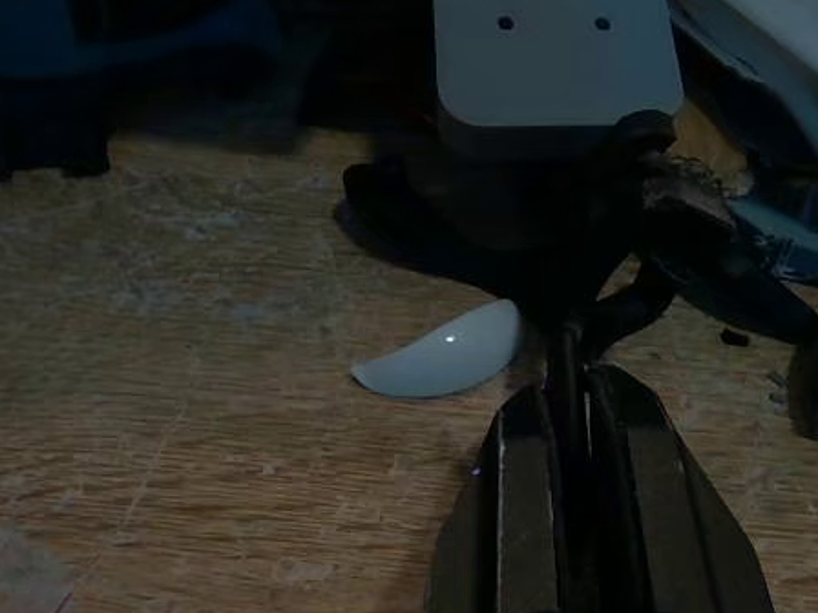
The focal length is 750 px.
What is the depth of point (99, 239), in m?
0.152
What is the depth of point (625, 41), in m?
0.157
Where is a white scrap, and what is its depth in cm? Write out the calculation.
Location: (440, 358)
Opposite edges: (379, 393), (521, 325)
Span in the image = √((521 − 379)² + (393 − 325)²) = 157 px
Physical span ≈ 2.8 cm
Distance = focal length × physical span ÷ span in the image = 750 × 2.8 ÷ 157 = 13.4 cm
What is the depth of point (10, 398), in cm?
12.3
